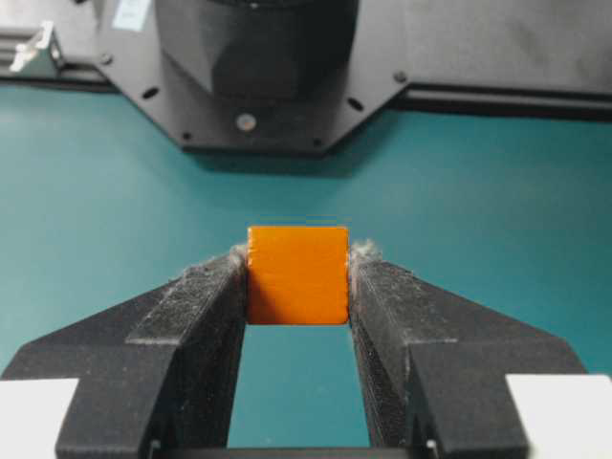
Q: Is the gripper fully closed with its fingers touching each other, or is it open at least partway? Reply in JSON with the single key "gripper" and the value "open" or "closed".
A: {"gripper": "open"}
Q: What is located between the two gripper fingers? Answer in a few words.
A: An orange cube
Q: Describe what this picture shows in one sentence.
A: A robot gripper's two dark fingers are on either side of an orange cube above a teal surface, with a black metal base plate bolted down in the background.
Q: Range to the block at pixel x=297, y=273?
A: 15.6 cm
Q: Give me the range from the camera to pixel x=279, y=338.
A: 31.1 cm
